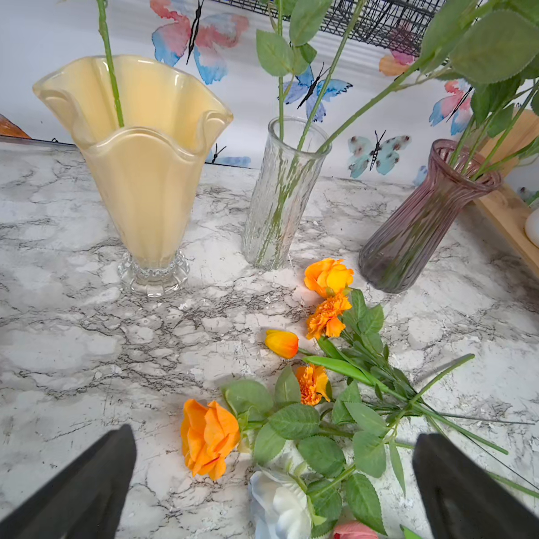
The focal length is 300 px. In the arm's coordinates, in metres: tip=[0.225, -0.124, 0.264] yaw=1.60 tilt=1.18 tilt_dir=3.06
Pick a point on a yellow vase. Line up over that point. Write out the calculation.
Yellow vase: pixel (144, 158)
Where the gripper would land: (202, 513)
Error right in the image ≈ -0.091 m
Error up in the image ≈ 0.194 m
Image right, in the arm's axes = (cos(yaw), sin(yaw)) = (cos(1.60), sin(1.60)) = (-0.029, 1.000)
Image up, in the arm's axes = (-sin(yaw), cos(yaw)) = (-1.000, -0.029)
Move = error right × image right + error up × image up = -0.091 × (-0.029, 1.000) + 0.194 × (-1.000, -0.029) = (-0.191, -0.097) m
Target = tip + move = (0.225, -0.124) + (-0.191, -0.097) = (0.034, -0.221) m
Distance to move = √((-0.191)² + (-0.097)²) = 0.214 m
Lined up before moving (within 0.02 m)? 0.214 ≥ 0.02, so no
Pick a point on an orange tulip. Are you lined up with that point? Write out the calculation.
Orange tulip: pixel (282, 341)
Where the gripper would land: (202, 513)
Error right in the image ≈ 0.071 m
Error up in the image ≈ 0.157 m
Image right, in the arm's axes = (cos(yaw), sin(yaw)) = (cos(1.60), sin(1.60)) = (-0.029, 1.000)
Image up, in the arm's axes = (-sin(yaw), cos(yaw)) = (-1.000, -0.029)
Move = error right × image right + error up × image up = 0.071 × (-0.029, 1.000) + 0.157 × (-1.000, -0.029) = (-0.159, 0.066) m
Target = tip + move = (0.225, -0.124) + (-0.159, 0.066) = (0.066, -0.058) m
Distance to move = √((-0.159)² + 0.066²) = 0.172 m
Lined up (within 0.02 m)? 0.172 ≥ 0.02, so no
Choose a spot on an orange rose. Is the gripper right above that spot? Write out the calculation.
Orange rose: pixel (210, 427)
Where the gripper would land: (202, 513)
Error right in the image ≈ -0.004 m
Error up in the image ≈ 0.056 m
Image right, in the arm's axes = (cos(yaw), sin(yaw)) = (cos(1.60), sin(1.60)) = (-0.029, 1.000)
Image up, in the arm's axes = (-sin(yaw), cos(yaw)) = (-1.000, -0.029)
Move = error right × image right + error up × image up = -0.004 × (-0.029, 1.000) + 0.056 × (-1.000, -0.029) = (-0.056, -0.006) m
Target = tip + move = (0.225, -0.124) + (-0.056, -0.006) = (0.169, -0.130) m
Distance to move = √((-0.056)² + (-0.006)²) = 0.056 m
Lined up (within 0.02 m)? 0.056 ≥ 0.02, so no
